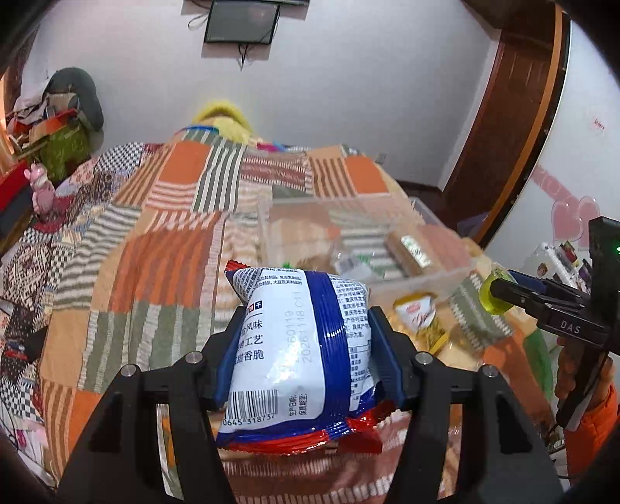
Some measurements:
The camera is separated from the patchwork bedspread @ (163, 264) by 290 mm.
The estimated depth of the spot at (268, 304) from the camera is 90 mm.
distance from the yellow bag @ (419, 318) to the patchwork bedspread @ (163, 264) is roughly 336 mm
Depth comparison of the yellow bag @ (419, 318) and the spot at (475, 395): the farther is the yellow bag @ (419, 318).
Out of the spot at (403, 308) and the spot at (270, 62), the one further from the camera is the spot at (270, 62).
